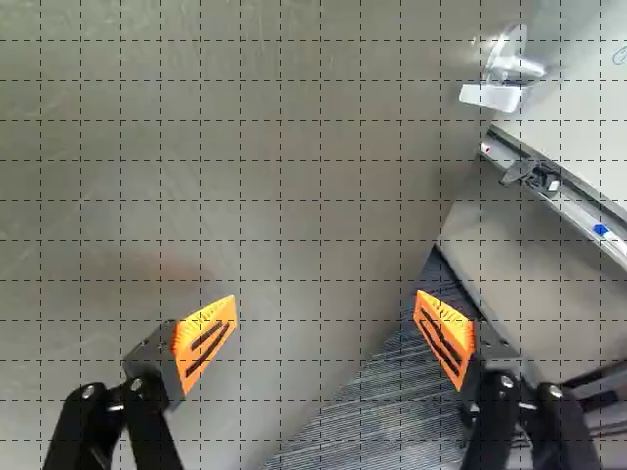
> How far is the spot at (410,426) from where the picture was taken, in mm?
Approximately 826 millimeters
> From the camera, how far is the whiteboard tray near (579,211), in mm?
Approximately 566 millimeters
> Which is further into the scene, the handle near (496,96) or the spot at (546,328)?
The spot at (546,328)
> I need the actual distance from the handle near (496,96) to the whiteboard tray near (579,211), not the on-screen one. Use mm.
Approximately 602 millimeters
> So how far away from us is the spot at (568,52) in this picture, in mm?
Approximately 547 millimeters
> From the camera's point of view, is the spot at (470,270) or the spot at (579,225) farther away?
The spot at (470,270)
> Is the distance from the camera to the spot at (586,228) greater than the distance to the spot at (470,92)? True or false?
True
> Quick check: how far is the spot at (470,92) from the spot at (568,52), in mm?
Approximately 658 millimeters
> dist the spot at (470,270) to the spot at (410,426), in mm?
Approximately 762 millimeters
